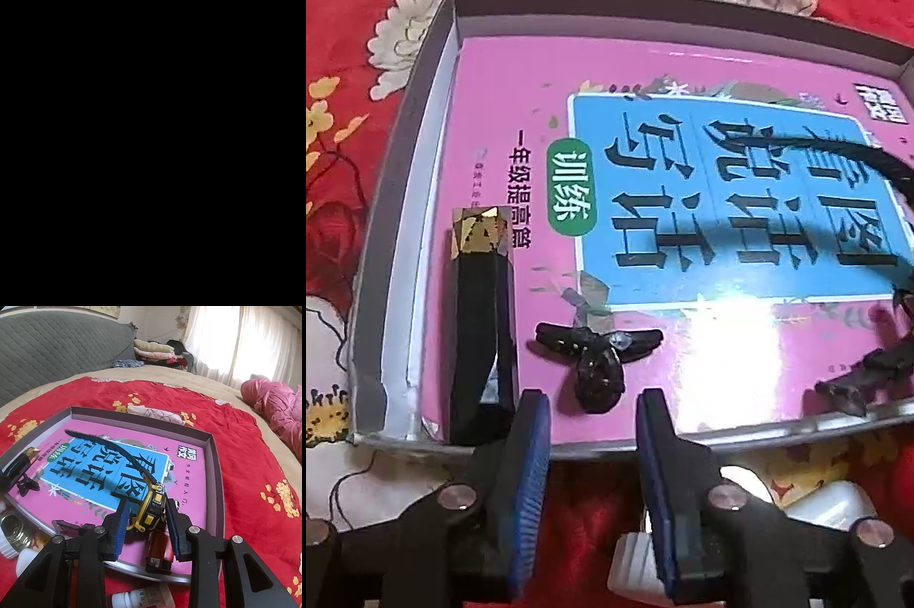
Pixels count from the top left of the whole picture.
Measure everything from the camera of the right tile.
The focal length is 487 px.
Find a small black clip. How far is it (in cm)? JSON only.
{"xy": [600, 352], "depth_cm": 15.6}
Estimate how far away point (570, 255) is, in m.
0.186
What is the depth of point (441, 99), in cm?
21.2
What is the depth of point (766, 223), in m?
0.201
